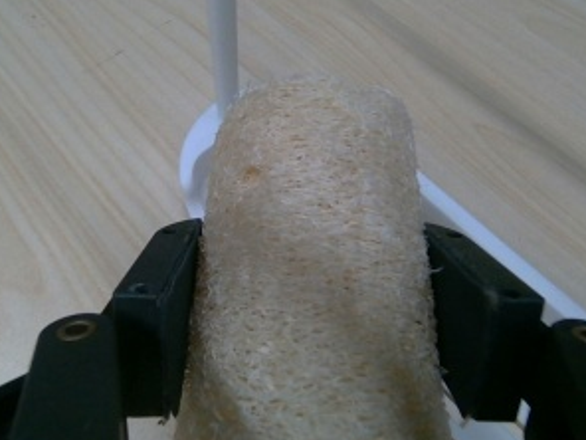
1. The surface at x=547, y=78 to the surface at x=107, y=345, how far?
202 mm
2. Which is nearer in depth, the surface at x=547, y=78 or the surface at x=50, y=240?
The surface at x=50, y=240
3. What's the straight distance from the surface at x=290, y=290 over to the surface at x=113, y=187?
102 mm
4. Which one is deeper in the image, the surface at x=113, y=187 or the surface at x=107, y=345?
The surface at x=113, y=187
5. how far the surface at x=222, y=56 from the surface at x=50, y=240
83 mm
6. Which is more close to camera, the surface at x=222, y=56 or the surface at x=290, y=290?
The surface at x=290, y=290
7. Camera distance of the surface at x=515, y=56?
193 mm
